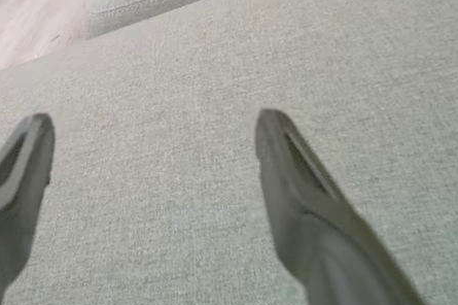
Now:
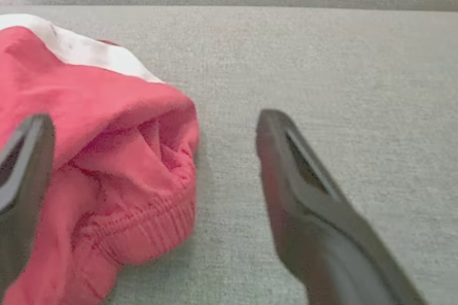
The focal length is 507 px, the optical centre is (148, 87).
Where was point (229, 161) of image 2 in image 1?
[326, 145]
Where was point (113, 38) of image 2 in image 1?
[173, 49]
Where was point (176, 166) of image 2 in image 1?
hidden
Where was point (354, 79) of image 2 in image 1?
[441, 9]
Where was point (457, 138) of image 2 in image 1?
out of view
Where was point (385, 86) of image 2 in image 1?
out of view
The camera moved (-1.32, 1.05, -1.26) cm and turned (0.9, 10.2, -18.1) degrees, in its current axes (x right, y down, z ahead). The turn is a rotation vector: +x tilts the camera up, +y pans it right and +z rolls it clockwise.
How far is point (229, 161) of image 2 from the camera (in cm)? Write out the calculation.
In image 1: (326, 145)
Lens distortion: small
Corrected for the turn = (326, 145) rotated by (-0.9, -10.2, 18.1) degrees = (205, 187)
Parallax in y = 187 − 161 = 26 px
Pixels from centre = 187 − 87 = 100 px
Depth = (focal length × move down − pixels from centre × move ahead) ÷ parallax = (507 × 1.05 − 100 × (-1.26)) ÷ 26 = (532.35 − (-126)) ÷ 26 = 658.35 ÷ 26 = 25.3 cm
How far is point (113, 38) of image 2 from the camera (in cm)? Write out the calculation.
In image 1: (173, 49)
Lens distortion: small
Corrected for the turn = (173, 49) rotated by (-0.9, -10.2, 18.1) degrees = (93, 52)
Parallax in x = 93 − 113 = -20 px
Pixels from centre = 93 − 148 = -55 px
Depth = (focal length × move right − pixels from centre × move ahead) ÷ parallax = (507 × (-1.32) − (-55) × (-1.26)) ÷ (-20) = (-669.24 − 69.3) ÷ (-20) = -738.54 ÷ (-20) = 36.9 cm
